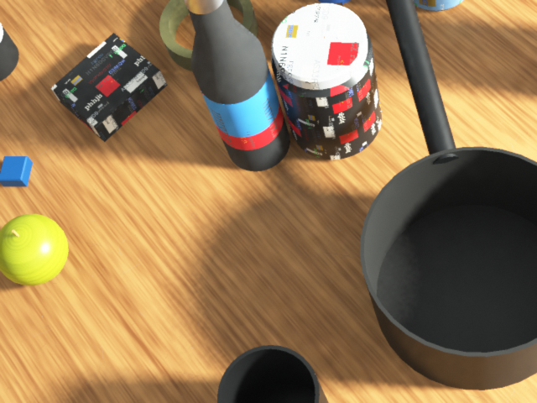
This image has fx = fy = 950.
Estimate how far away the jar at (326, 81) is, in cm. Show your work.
Real size ≈ 8.1 cm
Edges: (279, 88), (375, 74)
Apparent size = √((375 − 279)² + (88 − 74)²) = 97 px
Depth = focal length × real size ÷ apparent size = 950 × 8.1 ÷ 97 = 79.3 cm
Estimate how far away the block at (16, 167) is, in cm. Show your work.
Real size ≈ 2.9 cm
Edges: (16, 156), (16, 186)
Apparent size = 186 − 156 = 30 px
Depth = focal length × real size ÷ apparent size = 950 × 2.9 ÷ 30 = 91.8 cm
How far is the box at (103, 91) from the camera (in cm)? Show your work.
Real size ≈ 8.6 cm
Edges: (76, 116), (142, 56)
Apparent size = √((142 − 76)² + (116 − 56)²) = 89 px
Depth = focal length × real size ÷ apparent size = 950 × 8.6 ÷ 89 = 91.8 cm
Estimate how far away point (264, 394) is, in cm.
77.5
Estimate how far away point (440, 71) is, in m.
0.89
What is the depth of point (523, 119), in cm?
85.0
